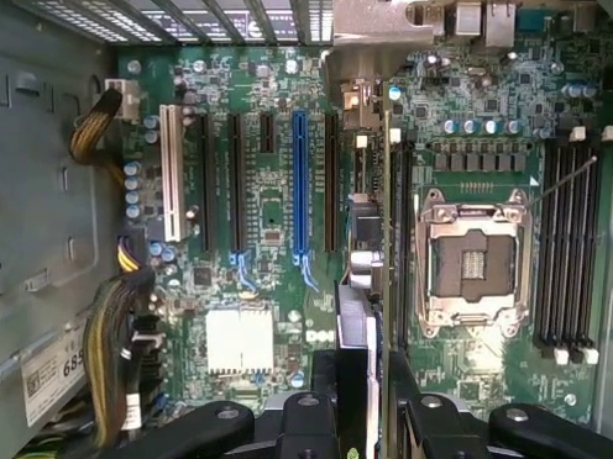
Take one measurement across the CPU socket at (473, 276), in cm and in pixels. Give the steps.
Actual size ≈ 8.3 cm
Edge pixels: (473, 204), (473, 325)
Size in the image = 325 - 204 = 121 px
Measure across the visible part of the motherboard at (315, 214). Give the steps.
Actual size ≈ 31.8 cm
Edge pixels: (125, 209), (607, 223)
Size in the image = √((607 - 125)² + (223 - 209)²) = 482 px
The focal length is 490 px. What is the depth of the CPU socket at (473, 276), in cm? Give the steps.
Distance from the camera = focal length × actual size / size in the image = 490 × 8.3 / 121 = 33.6 cm
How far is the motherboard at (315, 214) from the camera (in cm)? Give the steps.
Distance from the camera = focal length × actual size / size in the image = 490 × 31.8 / 482 = 32.3 cm
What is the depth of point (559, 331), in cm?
33.3
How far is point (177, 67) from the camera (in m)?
0.306
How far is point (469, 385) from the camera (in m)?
0.341
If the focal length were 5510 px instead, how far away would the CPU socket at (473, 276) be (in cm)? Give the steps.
Distance from the camera = focal length × actual size / size in the image = 5510 × 8.3 / 121 = 378.0 cm
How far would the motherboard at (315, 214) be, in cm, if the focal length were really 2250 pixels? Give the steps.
Distance from the camera = focal length × actual size / size in the image = 2250 × 31.8 / 482 = 148.4 cm
